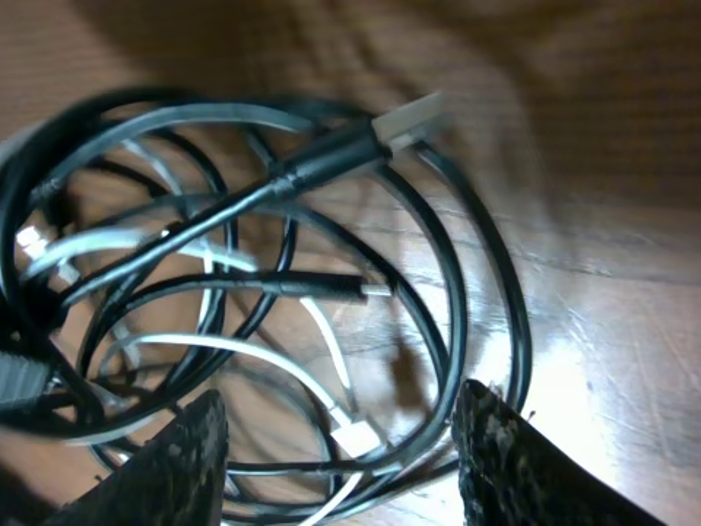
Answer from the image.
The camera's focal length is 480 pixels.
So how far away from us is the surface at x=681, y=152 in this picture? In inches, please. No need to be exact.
5 inches

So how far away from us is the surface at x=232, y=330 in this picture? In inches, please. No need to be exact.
8 inches

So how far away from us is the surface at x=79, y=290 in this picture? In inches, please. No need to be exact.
5 inches

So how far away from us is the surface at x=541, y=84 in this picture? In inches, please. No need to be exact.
5 inches

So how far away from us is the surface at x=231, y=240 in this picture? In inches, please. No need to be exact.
7 inches

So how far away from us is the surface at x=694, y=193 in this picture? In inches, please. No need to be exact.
5 inches

